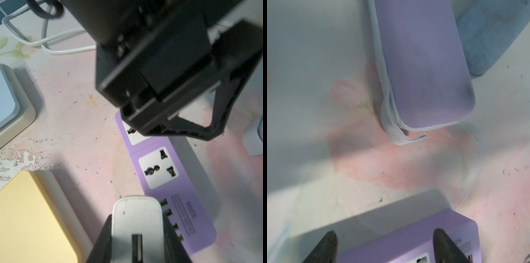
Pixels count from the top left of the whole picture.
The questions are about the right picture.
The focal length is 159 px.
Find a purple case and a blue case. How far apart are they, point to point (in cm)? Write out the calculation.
Purple case: pixel (420, 64), depth ≈ 11.6 cm
Blue case: pixel (494, 27), depth ≈ 16.6 cm
Gap in the image plane ≈ 10.7 cm
Depth gap = 16.6 - 11.6 = 5.0 cm
Total distance = sqrt(gap in the image plane^2 + depth gap^2) = sqrt(10.7^2 + 5.0^2) = 11.8 cm
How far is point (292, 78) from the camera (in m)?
0.122
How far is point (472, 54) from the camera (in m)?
0.159
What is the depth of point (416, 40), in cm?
11.6
